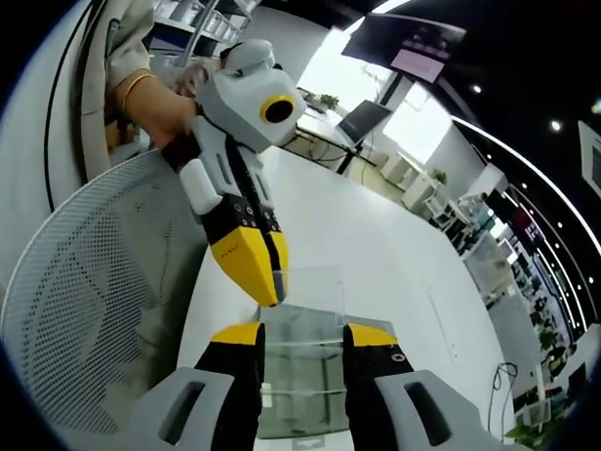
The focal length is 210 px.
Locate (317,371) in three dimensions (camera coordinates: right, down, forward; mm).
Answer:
(22, 194, 225)

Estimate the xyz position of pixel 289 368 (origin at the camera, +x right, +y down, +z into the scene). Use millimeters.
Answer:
(-15, 180, 215)

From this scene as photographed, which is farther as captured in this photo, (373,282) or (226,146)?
(373,282)

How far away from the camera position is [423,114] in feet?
12.955

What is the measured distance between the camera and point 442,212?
2885mm

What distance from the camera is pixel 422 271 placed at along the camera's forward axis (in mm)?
562

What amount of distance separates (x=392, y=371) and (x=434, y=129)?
19.317 feet

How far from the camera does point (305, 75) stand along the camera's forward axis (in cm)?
365.2

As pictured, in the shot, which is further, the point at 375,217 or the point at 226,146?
the point at 375,217

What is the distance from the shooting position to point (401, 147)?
176.78 inches

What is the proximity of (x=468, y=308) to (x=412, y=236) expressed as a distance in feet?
1.274

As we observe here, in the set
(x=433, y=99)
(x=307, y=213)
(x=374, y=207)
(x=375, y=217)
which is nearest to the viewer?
(x=307, y=213)

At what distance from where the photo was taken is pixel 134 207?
0.160m

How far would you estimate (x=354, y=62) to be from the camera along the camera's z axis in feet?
11.181

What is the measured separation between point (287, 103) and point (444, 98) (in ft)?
19.213

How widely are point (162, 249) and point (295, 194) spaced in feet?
1.227

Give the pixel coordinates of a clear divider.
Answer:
(319,288)

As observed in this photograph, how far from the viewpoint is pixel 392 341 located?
7.6 centimetres
